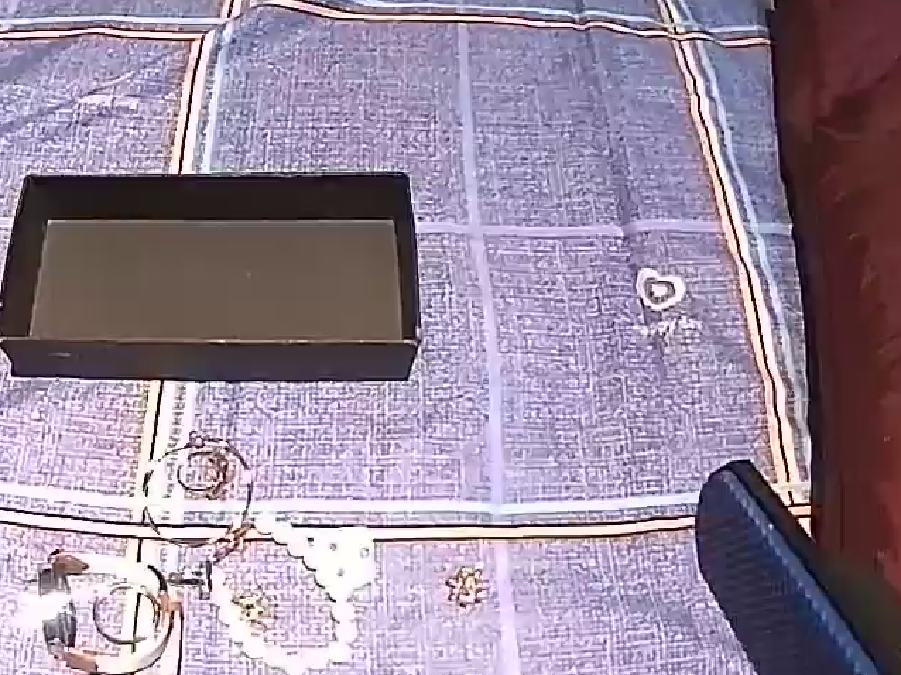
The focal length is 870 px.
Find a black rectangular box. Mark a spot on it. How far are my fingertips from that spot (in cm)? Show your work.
Where the fingertips would meet: at (344, 460), depth ≈ 12.9 cm
Black rectangular box: at (197, 278), depth ≈ 44.4 cm
Forward = object depth - fingertip depth = 44.4 - 12.9 = 31.5 cm
Right of the fingertips ≈ -7.3 cm
Down from the fingertips ≈ -0.6 cm
Straight-line distance = √(forward² + right² + down²) = √(31.5² + (-7.3)² + (-0.6)²) = 32.3 cm
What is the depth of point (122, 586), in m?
0.35
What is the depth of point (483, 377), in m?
0.42
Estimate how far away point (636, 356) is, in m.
0.42
